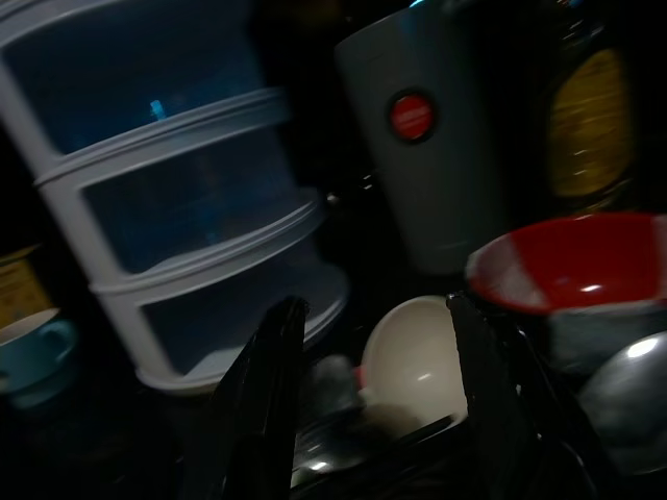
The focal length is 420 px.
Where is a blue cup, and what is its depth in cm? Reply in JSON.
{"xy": [38, 344], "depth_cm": 43.9}
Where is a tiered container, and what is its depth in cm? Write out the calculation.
Pixel: (223, 254)
Endpoints: (55, 217), (288, 118)
Apparent span = √((288 − 55)² + (217 − 118)²) = 253 px
True span ≈ 21.0 cm
Depth = focal length × true span ÷ apparent span = 420 × 21.0 ÷ 253 = 34.9 cm
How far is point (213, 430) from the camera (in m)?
0.066
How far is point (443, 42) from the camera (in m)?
0.357
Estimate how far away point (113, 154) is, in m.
0.303
